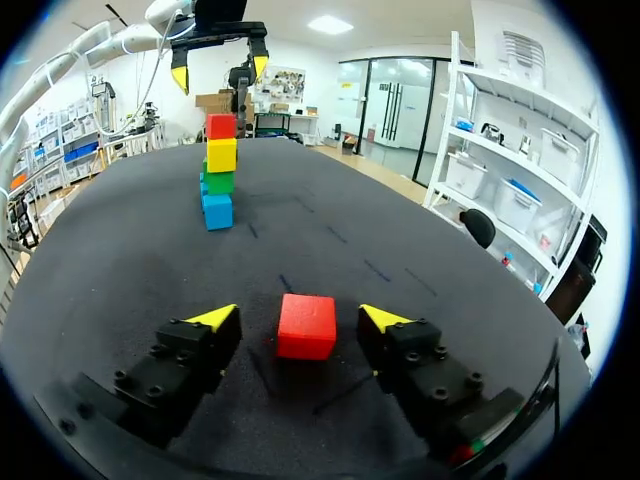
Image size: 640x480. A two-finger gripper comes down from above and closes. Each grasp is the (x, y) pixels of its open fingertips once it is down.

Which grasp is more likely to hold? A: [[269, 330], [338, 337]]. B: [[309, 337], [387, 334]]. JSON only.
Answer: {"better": "A", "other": "finger_hits_object"}

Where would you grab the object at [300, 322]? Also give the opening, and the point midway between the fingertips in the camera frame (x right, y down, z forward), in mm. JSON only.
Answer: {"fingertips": [[261, 331], [345, 337]], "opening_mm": 52, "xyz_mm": [-1, 62, 119]}

